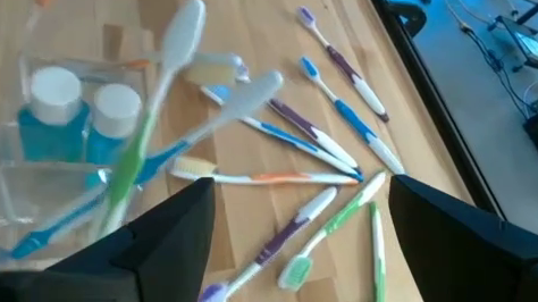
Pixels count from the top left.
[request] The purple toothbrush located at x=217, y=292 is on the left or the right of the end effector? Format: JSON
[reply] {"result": "left"}
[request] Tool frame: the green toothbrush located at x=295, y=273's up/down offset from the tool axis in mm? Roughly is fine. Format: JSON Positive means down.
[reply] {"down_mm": 148}
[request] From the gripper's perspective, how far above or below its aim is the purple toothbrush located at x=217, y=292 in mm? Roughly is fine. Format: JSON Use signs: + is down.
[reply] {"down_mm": 138}
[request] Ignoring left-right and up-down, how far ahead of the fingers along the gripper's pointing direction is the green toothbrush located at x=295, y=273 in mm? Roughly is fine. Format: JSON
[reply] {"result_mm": 127}
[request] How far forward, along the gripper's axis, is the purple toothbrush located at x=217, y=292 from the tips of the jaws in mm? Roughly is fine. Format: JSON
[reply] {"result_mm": 98}
